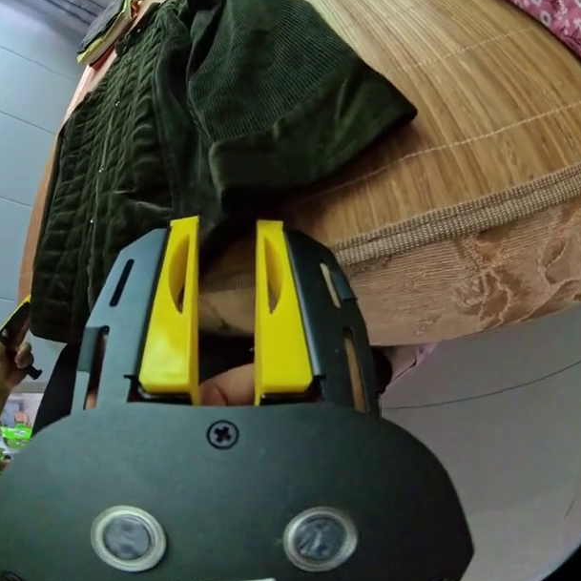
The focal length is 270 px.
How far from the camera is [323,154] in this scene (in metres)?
0.141

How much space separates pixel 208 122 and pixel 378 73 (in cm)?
12.8

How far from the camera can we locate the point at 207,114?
17.0 cm

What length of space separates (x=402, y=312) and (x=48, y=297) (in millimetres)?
418

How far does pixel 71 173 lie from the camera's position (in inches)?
14.14

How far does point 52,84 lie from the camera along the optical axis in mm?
814

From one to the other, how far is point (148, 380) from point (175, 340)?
0.013m

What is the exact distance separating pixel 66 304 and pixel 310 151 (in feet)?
1.188

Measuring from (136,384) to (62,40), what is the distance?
7.492 feet

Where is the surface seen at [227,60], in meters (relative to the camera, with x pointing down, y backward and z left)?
(-0.202, -0.174, 0.047)

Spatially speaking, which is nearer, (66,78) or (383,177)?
(383,177)

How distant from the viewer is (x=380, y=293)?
0.483 ft

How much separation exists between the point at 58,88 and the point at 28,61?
0.300 m

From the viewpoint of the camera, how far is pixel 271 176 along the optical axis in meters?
0.144

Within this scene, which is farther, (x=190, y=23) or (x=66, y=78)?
(x=66, y=78)

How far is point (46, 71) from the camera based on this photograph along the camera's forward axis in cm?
74.9

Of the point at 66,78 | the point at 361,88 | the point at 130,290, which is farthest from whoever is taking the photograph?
the point at 66,78

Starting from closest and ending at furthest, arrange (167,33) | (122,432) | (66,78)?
(122,432)
(167,33)
(66,78)

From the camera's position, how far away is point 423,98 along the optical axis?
12.0 cm

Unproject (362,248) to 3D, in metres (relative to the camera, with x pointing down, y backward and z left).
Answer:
(-0.020, -0.136, -0.037)

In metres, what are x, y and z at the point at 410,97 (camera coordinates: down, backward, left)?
(-0.105, -0.124, -0.077)

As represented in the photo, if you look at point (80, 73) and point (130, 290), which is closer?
point (130, 290)

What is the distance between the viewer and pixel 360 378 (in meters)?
0.073
